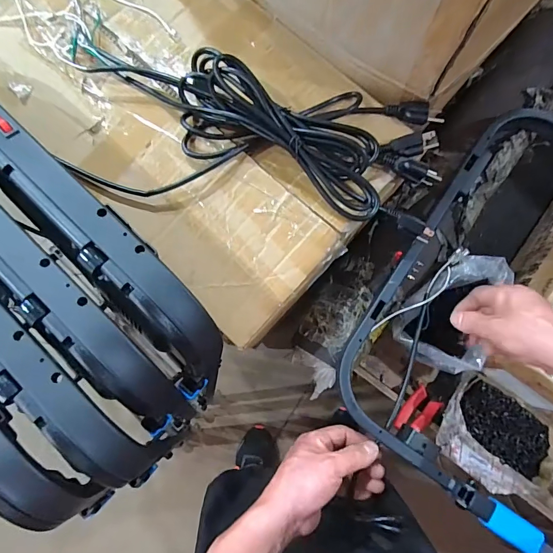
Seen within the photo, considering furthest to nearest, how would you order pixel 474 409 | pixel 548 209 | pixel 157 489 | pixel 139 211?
pixel 157 489, pixel 548 209, pixel 474 409, pixel 139 211

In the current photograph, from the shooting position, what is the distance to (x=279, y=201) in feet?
1.469

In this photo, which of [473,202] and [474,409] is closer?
[473,202]

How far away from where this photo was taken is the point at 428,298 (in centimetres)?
53.9

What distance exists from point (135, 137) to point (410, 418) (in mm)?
611

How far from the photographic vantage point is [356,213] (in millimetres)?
440

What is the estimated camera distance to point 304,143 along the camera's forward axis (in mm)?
422

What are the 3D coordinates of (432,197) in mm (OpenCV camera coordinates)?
(213, -108, 526)

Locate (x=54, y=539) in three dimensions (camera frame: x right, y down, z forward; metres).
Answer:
(-0.801, 0.948, 1.386)

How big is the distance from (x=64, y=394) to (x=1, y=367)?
5.6 centimetres

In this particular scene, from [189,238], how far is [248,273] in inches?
3.13

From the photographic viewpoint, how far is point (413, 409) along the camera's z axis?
0.662 m

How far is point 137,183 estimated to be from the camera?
0.465m

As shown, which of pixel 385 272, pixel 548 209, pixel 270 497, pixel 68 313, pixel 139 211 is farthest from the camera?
pixel 548 209

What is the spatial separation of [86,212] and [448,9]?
1.269ft

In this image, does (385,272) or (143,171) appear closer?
(143,171)

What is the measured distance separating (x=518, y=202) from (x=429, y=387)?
0.386m

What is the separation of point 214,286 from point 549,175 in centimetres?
66.9

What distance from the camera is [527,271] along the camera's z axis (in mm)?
610

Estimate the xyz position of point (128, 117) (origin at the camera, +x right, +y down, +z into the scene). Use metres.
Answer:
(-0.181, -0.195, 0.472)

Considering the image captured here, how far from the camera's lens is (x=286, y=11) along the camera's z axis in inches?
19.25

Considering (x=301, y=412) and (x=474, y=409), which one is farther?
(x=301, y=412)

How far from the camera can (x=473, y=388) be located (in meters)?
0.647
